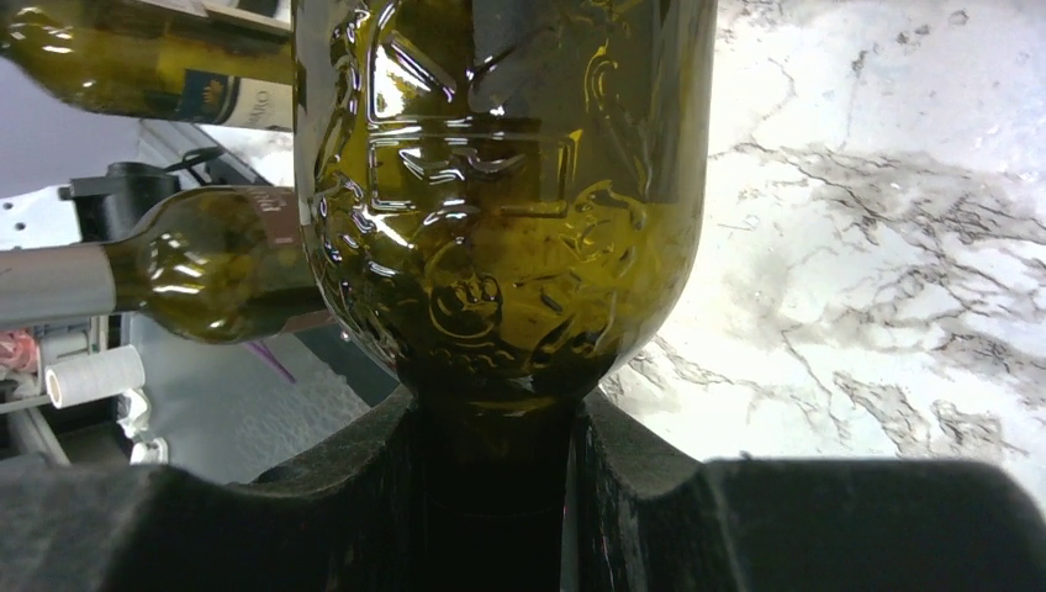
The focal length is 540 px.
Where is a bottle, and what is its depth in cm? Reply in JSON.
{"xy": [209, 270], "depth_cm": 22.7}
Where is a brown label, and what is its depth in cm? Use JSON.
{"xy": [274, 200], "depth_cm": 25.0}
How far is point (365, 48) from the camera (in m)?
0.087
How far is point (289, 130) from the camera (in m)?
0.387
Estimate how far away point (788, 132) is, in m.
0.261
